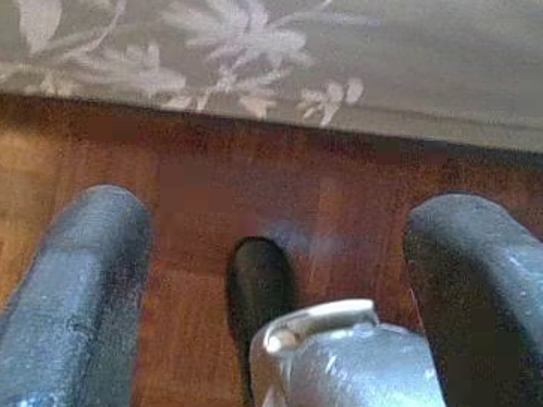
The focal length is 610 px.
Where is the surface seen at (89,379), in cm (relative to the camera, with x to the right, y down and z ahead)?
(-1.9, 1.8, 6.1)

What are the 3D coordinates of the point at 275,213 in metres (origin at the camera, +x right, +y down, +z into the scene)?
(0.003, 0.010, 0.661)

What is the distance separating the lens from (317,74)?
0.35 metres

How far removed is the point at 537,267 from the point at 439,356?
3.0cm

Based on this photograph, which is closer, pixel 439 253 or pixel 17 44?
pixel 439 253

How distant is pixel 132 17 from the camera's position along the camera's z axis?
1.009 feet

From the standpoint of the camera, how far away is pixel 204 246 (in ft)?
2.16

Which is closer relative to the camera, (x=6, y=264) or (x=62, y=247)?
(x=62, y=247)

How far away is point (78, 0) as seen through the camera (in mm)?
295

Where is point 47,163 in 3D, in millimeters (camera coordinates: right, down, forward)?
(-245, -43, 643)

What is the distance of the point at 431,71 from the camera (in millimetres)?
327

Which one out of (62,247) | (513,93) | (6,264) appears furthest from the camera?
(6,264)

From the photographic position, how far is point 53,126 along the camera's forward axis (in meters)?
0.64

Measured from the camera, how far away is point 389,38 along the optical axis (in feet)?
0.99

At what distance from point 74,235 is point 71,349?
22mm

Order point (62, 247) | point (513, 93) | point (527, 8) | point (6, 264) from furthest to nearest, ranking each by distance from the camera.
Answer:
1. point (6, 264)
2. point (513, 93)
3. point (527, 8)
4. point (62, 247)

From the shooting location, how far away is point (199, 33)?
1.047 ft

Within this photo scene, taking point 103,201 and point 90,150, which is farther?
point 90,150

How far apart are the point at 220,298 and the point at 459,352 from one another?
0.59 metres

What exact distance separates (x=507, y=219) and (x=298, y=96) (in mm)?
300

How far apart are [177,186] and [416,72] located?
0.38 meters

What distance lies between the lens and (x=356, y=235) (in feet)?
2.18

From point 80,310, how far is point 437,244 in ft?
0.18
